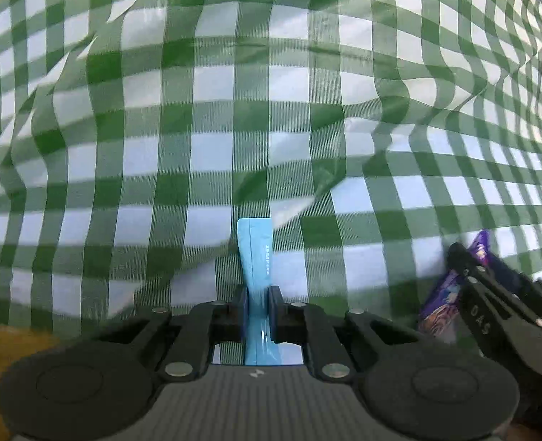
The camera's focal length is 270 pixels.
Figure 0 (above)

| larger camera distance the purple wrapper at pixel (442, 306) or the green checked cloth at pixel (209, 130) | The green checked cloth. |
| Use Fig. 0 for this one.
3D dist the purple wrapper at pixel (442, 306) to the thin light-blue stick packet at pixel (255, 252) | 0.13 m. |
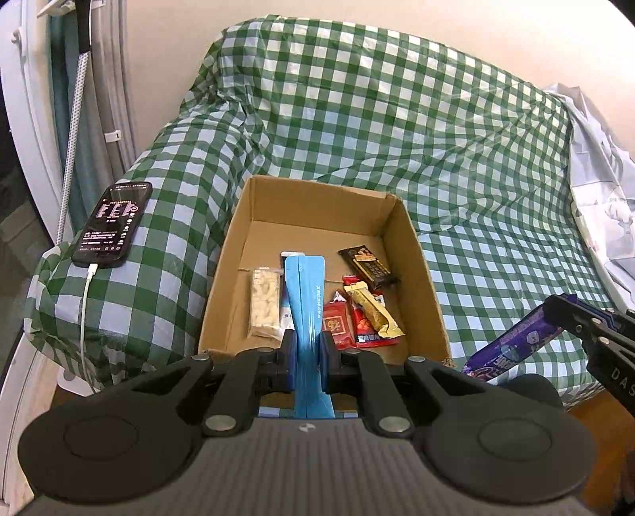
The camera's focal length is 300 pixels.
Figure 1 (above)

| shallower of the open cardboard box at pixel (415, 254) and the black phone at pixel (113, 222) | The black phone. |
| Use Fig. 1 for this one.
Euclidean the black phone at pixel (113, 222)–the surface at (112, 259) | 0.07 m. |
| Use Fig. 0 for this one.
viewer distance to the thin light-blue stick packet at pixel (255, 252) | 0.16 m. |
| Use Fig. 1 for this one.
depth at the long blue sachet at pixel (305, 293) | 0.16 m. |
